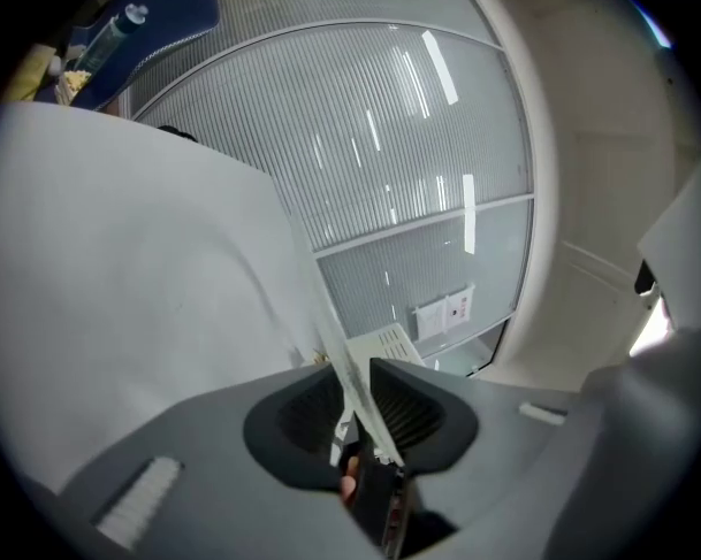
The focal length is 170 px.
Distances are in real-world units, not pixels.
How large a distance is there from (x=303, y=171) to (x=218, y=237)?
55.8 centimetres

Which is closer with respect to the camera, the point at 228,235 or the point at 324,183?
the point at 228,235

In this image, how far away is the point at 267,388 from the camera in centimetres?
6.5

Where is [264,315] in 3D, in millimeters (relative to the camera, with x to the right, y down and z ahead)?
(-152, 63, 283)

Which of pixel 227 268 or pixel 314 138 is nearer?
pixel 227 268

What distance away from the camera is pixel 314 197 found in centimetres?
67.3

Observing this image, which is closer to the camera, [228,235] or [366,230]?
[228,235]

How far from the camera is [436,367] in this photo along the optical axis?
151.9cm

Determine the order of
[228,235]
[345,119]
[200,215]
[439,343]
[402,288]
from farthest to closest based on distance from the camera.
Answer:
[439,343], [402,288], [345,119], [228,235], [200,215]

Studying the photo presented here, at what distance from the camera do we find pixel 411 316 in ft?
3.462

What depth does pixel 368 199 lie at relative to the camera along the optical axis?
27.96 inches

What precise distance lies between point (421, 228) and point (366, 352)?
25.80 inches

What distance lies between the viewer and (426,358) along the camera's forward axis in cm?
127.6

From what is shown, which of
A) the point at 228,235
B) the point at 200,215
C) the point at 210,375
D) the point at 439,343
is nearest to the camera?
the point at 210,375

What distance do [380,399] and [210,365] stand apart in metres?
0.167

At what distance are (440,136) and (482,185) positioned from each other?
14.63 inches

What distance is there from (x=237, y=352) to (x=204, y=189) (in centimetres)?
23.9

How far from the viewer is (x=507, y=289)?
1134 millimetres

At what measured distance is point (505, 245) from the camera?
3.098ft

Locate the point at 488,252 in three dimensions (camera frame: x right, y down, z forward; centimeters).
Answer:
(89.7, -17.5, 94.1)

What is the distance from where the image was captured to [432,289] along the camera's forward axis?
984 mm

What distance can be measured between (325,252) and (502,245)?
1.165 metres

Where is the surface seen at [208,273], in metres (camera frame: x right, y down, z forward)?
(-0.174, -0.008, 0.178)
